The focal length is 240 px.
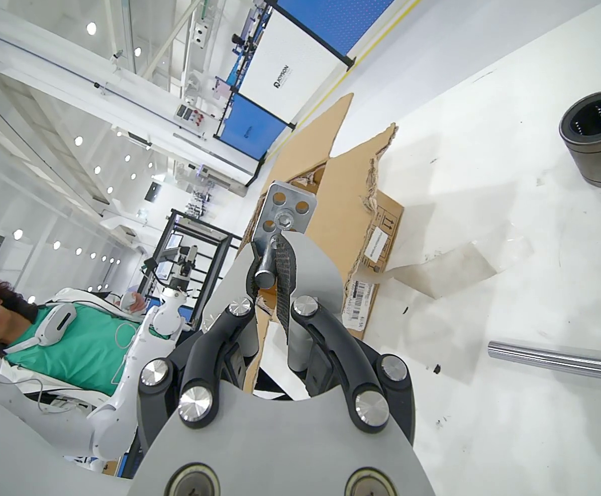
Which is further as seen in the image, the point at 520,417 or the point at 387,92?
the point at 387,92

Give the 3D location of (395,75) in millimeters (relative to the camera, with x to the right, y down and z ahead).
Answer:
(766, -1400, 1894)

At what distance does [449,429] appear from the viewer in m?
0.242

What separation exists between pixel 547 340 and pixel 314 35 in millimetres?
3173

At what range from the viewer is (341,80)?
2791mm

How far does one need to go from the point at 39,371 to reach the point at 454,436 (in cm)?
99.1

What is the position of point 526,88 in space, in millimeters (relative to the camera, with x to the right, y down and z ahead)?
(299, -210, 293)

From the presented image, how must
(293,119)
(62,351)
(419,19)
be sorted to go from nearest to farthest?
(62,351) → (419,19) → (293,119)

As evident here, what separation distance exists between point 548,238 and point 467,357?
0.147m

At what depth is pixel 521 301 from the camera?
9.11 inches

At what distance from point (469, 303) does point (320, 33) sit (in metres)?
3.104

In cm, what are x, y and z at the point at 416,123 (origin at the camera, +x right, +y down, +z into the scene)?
(22.4, -24.0, 46.1)

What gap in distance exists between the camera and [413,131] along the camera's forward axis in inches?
18.08

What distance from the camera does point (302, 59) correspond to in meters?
2.682

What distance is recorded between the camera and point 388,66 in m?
2.045

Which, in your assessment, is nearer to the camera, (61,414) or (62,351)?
(61,414)

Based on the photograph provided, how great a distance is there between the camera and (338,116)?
1.204ft

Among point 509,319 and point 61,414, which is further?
point 61,414

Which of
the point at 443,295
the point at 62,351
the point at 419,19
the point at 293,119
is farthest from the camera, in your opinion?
the point at 293,119

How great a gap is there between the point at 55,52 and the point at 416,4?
12.649ft

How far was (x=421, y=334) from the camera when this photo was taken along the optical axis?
0.309 metres

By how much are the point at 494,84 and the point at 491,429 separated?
1.464 feet

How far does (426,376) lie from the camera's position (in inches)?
11.17
